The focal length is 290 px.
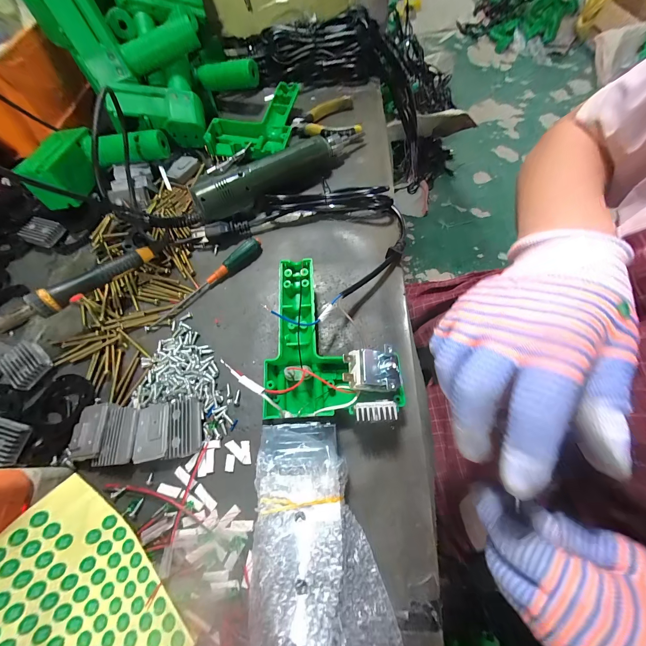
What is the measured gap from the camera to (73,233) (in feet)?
1.245

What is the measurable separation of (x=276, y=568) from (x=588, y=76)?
8.955ft

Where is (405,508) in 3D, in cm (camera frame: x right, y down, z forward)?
(6.6, 14.8, 22.9)

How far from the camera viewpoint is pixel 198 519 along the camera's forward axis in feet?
0.752

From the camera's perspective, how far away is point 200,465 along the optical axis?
0.247 m

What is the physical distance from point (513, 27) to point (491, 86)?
0.517 m

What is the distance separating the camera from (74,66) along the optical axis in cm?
44.4

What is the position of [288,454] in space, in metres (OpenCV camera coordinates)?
(-0.026, 0.099, 0.217)

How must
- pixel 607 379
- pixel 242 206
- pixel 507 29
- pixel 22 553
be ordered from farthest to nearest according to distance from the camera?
1. pixel 507 29
2. pixel 242 206
3. pixel 22 553
4. pixel 607 379

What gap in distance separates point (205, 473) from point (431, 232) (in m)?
1.320

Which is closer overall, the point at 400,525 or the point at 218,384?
the point at 400,525

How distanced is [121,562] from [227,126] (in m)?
0.507

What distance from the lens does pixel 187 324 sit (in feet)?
1.010

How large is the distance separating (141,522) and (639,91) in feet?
1.631

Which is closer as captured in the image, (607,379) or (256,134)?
(607,379)

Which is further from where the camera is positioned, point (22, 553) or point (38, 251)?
point (38, 251)

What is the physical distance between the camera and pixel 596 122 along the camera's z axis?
23.6 centimetres

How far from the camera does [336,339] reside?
0.956 ft

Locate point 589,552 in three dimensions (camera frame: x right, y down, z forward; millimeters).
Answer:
(153, 131, 165)

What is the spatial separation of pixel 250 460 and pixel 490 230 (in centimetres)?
140.3

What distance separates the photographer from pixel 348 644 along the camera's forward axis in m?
0.186

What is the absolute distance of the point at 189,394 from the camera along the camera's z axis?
0.267m

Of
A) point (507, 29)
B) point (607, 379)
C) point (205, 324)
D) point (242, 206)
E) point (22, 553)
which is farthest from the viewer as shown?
point (507, 29)
